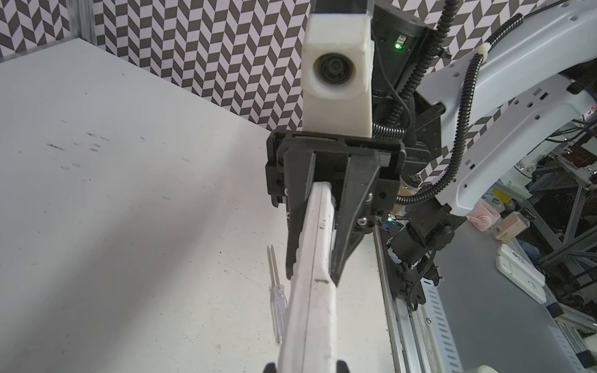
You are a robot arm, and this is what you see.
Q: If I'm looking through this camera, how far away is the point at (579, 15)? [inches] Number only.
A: 11.6
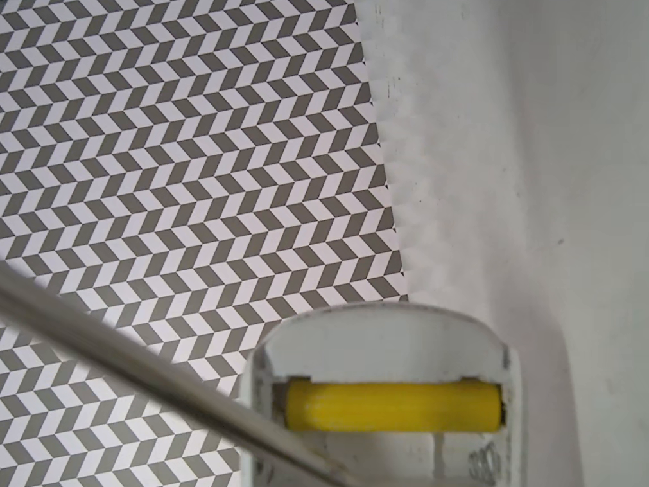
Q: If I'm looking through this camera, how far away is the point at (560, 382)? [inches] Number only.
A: 3.3
